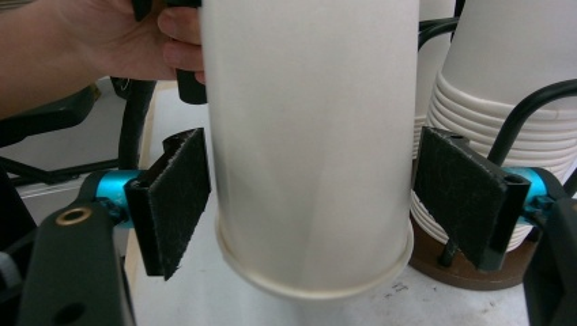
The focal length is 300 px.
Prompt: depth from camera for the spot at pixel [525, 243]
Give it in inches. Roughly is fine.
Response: About 7 in.

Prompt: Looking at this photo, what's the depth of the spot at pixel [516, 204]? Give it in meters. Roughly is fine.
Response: It's 0.07 m away.

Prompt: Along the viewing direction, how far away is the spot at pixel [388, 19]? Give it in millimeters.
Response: It's roughly 71 mm from the lens.

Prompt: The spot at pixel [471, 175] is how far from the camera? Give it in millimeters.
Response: 82 mm from the camera.

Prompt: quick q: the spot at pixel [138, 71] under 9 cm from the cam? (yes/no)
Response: No.

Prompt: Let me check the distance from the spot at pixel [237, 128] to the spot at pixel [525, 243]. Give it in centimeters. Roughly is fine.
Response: It comes to 21 cm.

